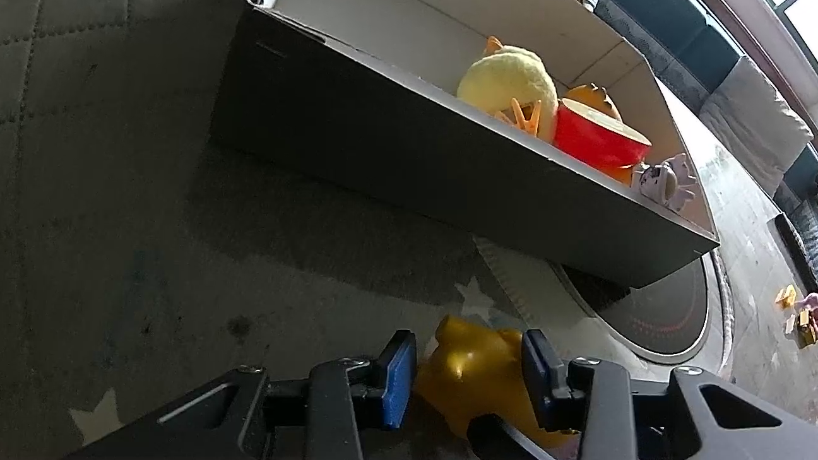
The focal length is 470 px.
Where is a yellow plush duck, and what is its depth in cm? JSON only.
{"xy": [510, 86], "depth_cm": 23.2}
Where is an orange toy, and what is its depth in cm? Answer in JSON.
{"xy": [472, 376], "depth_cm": 14.6}
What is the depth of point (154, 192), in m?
0.150
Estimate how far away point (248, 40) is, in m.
0.132
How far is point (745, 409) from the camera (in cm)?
7.6
